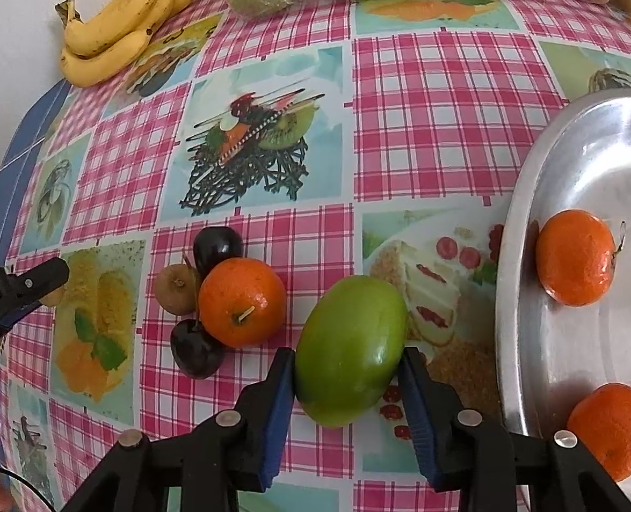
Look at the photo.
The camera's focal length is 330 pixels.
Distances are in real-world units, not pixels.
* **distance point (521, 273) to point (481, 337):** 4 cm
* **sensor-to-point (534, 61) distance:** 15 cm
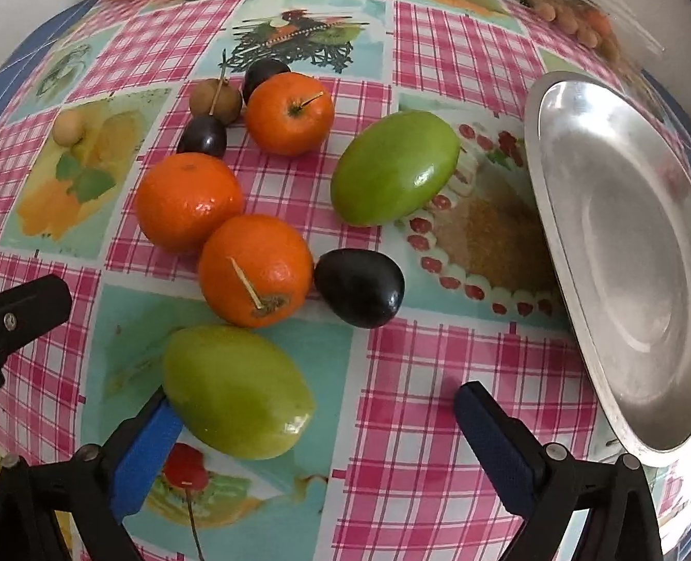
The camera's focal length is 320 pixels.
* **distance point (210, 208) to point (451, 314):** 10 cm
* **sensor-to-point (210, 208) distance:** 10 cm
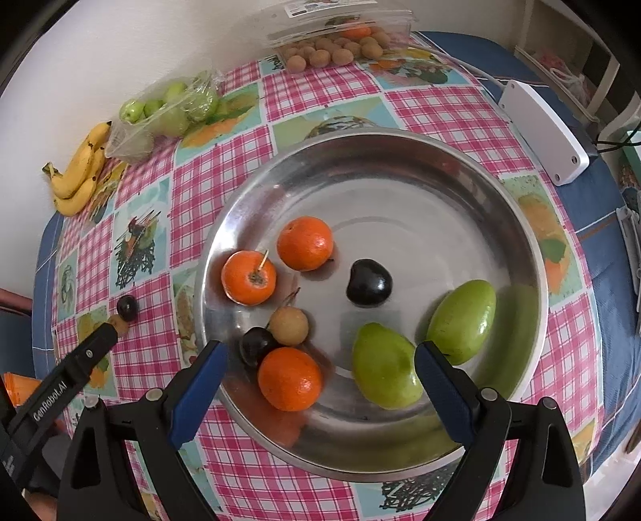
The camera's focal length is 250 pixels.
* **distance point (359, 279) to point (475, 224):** 10 cm
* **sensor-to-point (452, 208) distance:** 16 cm
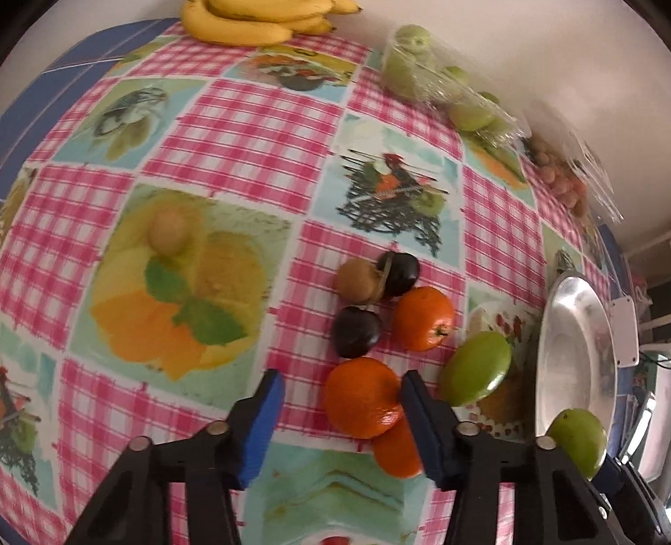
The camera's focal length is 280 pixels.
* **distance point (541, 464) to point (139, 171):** 25 cm
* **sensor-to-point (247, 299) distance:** 14 cm
